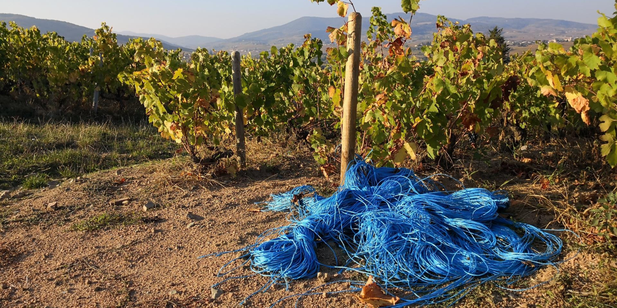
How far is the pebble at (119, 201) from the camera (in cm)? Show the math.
Endpoints: (110, 204), (131, 198)
Actual size: about 21.1 cm
Size in pixels = sqrt((131 - 110)^2 + (204 - 198)^2) = 22 px
Focal length: about 410 px
Depth = focal length * actual size / size in pixels = 410 * 21.1 / 22 = 393.2 cm
